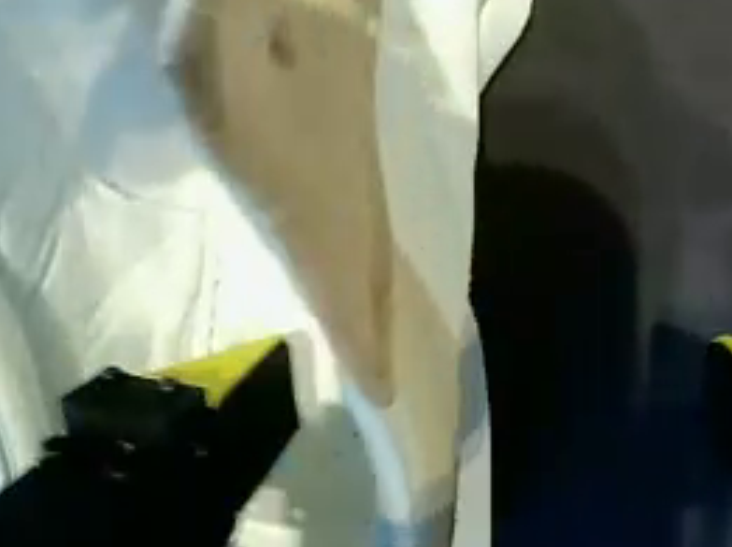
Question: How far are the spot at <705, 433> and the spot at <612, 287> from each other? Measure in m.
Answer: Estimated: 0.052 metres.

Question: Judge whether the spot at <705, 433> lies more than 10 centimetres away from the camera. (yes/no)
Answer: Yes.

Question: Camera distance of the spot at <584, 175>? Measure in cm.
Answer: The spot at <584, 175> sits about 14.3 centimetres away.

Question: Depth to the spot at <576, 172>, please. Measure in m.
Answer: About 0.144 metres from the camera.

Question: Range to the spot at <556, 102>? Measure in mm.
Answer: About 143 millimetres.

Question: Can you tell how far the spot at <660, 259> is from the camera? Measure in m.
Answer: Roughly 0.140 metres.

